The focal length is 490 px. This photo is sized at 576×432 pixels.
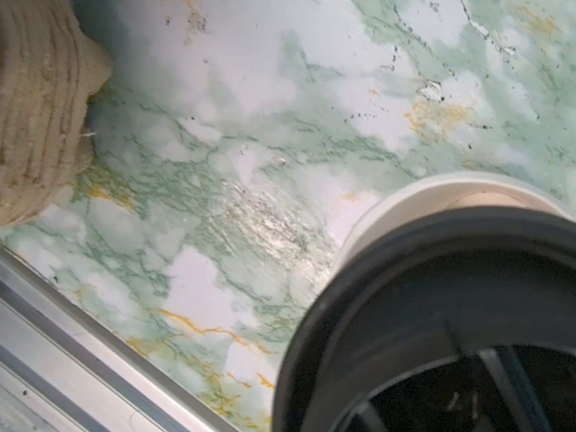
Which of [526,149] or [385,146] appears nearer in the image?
[526,149]

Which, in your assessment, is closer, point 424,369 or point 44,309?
point 424,369

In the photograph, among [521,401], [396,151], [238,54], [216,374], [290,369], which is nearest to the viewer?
[521,401]

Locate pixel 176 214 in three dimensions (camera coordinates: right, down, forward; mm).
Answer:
(-52, -1, 295)

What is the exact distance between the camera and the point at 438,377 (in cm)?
7.9

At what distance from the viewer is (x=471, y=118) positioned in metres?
0.223

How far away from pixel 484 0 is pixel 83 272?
0.825 feet

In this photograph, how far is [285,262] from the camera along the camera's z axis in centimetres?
27.3

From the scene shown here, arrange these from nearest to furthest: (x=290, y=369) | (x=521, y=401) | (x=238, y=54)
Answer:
(x=521, y=401) → (x=290, y=369) → (x=238, y=54)

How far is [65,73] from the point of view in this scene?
24.5 centimetres

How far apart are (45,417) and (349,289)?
296mm

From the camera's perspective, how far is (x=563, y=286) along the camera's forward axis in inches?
2.94

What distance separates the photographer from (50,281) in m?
0.331

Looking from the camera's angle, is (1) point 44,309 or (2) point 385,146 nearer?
(2) point 385,146

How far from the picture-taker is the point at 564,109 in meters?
0.204

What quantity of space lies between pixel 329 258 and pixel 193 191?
0.257 feet

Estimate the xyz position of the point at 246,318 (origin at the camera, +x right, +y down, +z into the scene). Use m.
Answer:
(-0.018, 0.052, 0.287)

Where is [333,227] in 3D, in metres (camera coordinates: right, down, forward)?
(0.024, 0.005, 0.260)

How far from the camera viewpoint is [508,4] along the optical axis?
0.210 metres

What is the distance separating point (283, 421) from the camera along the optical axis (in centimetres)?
10.2

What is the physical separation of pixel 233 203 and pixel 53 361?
0.446 ft

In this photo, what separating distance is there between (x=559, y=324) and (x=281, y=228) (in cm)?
20.9
